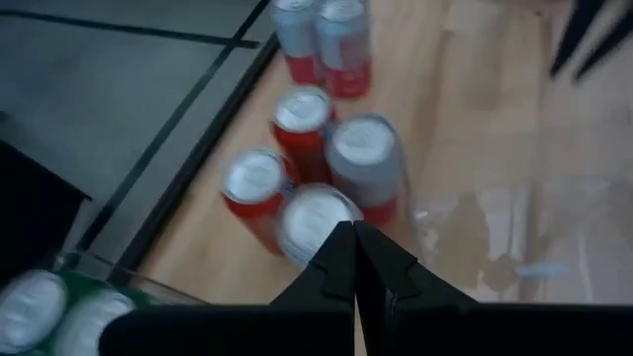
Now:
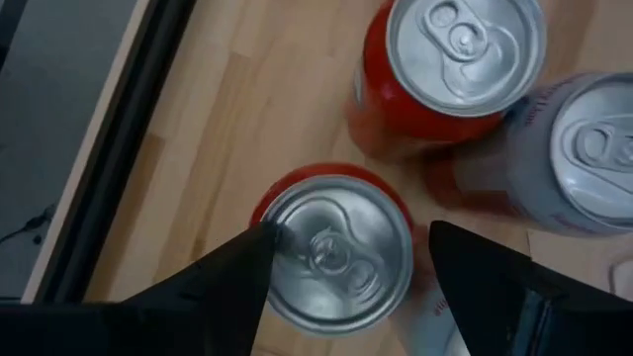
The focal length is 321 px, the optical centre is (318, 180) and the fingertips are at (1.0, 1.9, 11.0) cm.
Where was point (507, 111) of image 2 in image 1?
[323, 129]
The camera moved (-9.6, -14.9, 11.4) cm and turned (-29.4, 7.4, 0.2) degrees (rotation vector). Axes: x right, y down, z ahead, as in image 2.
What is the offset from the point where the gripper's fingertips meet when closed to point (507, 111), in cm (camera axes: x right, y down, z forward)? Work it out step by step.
Same point in image 1: (323, 129)
Lens distortion: small
With the camera's turn undone = (323, 129) rotated by (29.4, -7.4, -0.2) degrees = (276, -76)
Parallax in x = 276 - 507 = -231 px
Pixels from centre = 276 - 318 = -42 px
Depth = (focal length × move right - pixels from centre × move ahead) / parallax = (321 × (-9.6) - (-42) × 11.4) / (-231) = (-3081.6 - (-478.8)) / (-231) = -2602.8 / (-231) = 11.3 cm
Right of the camera = (x - centre x) × depth / focal length = (507 - 318) × 11.3 / 321 = 6.7 cm
Down from the camera = (y - centre y) × depth / focal length = (111 - 180) × 11.3 / 321 = -2.4 cm
Offset = (right, down, depth) - fingertips = (6.7, -2.4, 11.3) - (1.0, 1.9, 11.0) = (5.7, -4.3, 0.3) cm
Is that point where the fingertips would close? no
